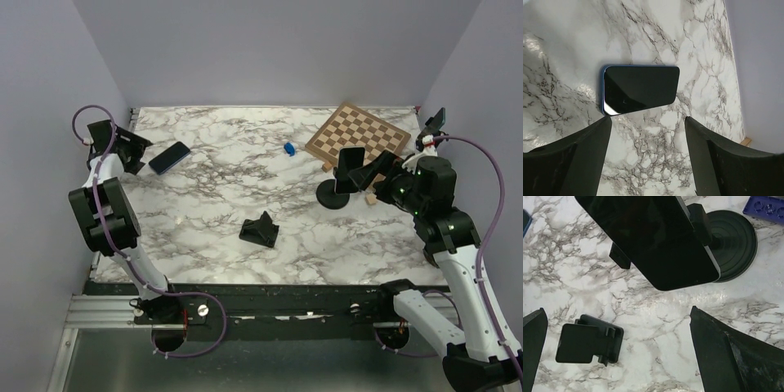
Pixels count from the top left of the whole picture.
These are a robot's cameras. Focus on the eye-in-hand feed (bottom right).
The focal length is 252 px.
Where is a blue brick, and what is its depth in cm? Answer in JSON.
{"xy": [770, 207], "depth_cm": 34.7}
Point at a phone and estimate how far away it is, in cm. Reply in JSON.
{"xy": [648, 220], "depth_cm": 19.4}
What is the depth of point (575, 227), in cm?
59.5
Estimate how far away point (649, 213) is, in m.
0.189
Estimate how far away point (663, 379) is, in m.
0.417
